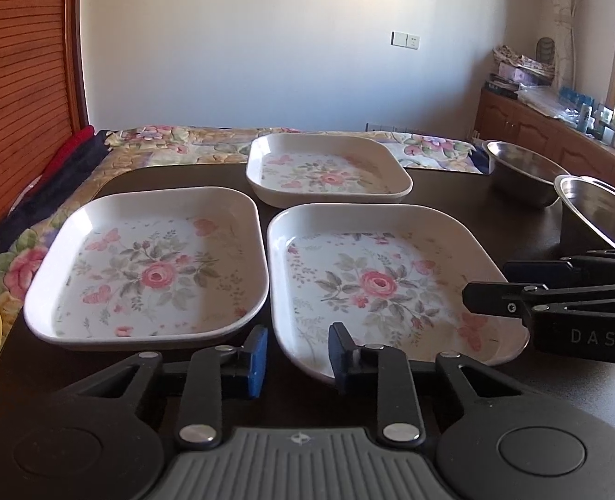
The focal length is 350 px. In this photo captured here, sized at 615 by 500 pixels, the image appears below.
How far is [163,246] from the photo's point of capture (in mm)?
221

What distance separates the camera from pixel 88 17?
133.4 cm

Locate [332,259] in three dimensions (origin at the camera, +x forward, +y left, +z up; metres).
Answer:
(0.224, -0.016, -0.006)

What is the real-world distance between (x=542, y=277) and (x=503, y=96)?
2032 mm

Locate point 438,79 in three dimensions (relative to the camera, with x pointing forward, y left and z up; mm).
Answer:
(1809, -806, 1043)

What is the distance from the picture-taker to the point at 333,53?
5.575 feet

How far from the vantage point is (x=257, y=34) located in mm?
1593

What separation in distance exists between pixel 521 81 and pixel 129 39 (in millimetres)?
2258

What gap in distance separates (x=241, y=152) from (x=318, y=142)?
2.494ft

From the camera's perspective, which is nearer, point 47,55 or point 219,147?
point 47,55

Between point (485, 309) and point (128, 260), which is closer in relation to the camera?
point (485, 309)

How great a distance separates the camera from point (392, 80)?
5.948 ft

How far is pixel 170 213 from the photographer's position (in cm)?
24.8

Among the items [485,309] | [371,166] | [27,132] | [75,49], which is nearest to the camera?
[485,309]

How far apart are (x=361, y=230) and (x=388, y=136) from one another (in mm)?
1106

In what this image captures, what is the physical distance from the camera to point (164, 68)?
1631mm

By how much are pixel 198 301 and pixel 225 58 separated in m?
1.868

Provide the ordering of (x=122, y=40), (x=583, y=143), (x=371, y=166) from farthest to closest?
(x=122, y=40)
(x=583, y=143)
(x=371, y=166)

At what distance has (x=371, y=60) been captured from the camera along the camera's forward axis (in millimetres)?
1735

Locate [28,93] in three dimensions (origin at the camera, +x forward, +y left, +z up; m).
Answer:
(0.598, 0.721, 0.408)

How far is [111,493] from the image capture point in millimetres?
38

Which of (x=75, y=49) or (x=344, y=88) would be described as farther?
(x=344, y=88)

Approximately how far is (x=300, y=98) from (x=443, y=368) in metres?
1.978
